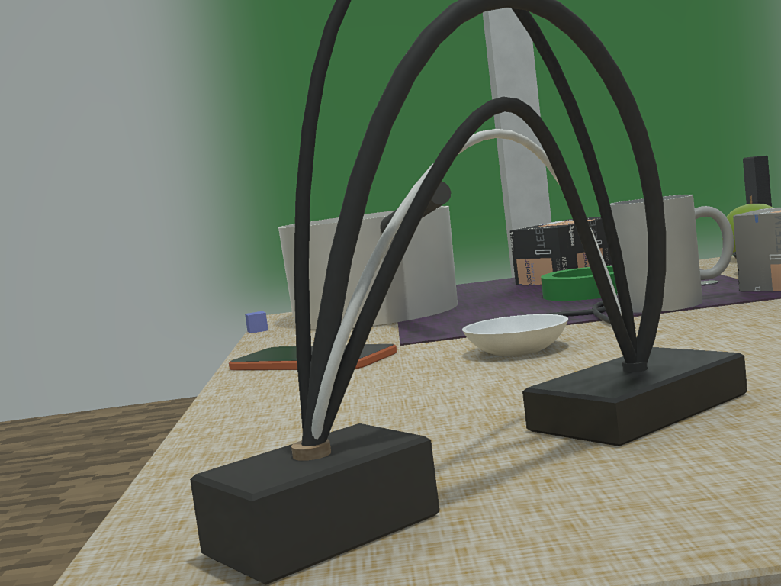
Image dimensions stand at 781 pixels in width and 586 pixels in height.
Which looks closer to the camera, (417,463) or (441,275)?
(417,463)

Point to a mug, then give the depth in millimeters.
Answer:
(678,249), 890 millimeters

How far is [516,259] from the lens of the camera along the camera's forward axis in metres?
1.231

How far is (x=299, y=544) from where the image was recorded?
38.5 cm

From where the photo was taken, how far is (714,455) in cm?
46.6

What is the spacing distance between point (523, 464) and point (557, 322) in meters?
0.330

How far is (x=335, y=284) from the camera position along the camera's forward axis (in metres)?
0.416

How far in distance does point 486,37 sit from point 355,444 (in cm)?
226.7

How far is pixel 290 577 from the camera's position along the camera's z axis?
0.382 meters

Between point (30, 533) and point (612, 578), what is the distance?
3.517 metres

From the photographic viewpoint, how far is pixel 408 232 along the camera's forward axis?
425 mm

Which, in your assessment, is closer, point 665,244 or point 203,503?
point 203,503

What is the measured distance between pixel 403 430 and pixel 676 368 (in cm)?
16.5

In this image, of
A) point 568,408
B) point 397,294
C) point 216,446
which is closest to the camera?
point 568,408

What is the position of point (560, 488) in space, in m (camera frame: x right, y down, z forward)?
(0.079, 0.091, 0.447)

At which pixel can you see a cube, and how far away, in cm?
[256,322], 111.2 cm

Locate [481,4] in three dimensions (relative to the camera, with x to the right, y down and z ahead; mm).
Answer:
(43, -135, 449)

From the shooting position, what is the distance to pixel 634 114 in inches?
20.12

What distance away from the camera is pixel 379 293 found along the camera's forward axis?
421 mm
